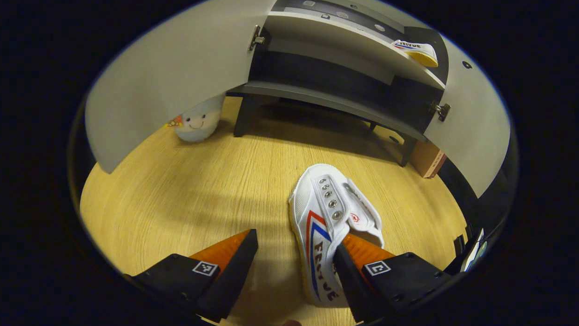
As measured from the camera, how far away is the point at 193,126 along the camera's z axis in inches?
8.75

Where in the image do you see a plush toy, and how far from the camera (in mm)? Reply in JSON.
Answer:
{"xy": [198, 121], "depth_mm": 219}

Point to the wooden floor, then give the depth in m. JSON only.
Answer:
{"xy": [190, 196], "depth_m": 0.167}

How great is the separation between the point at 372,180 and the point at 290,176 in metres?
0.177

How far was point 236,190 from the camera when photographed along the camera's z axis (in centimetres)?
19.7

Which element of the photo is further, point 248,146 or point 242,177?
point 248,146

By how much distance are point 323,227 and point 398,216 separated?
20.4cm

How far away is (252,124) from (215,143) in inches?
4.72

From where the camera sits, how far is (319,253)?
4.19 inches

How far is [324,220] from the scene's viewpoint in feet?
0.420

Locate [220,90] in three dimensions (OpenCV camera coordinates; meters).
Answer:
(-0.082, -0.098, 0.144)

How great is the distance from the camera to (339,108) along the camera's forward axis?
25.2cm

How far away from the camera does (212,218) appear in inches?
6.09

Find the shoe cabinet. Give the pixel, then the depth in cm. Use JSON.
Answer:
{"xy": [339, 84], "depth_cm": 45.7}

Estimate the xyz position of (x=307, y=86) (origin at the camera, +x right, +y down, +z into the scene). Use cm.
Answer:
(4.6, -22.2, 33.5)

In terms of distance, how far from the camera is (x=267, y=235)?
0.155m

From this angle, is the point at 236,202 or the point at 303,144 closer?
the point at 236,202

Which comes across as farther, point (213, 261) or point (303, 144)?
point (303, 144)

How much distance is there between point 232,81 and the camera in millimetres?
164

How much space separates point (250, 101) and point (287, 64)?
29.7cm
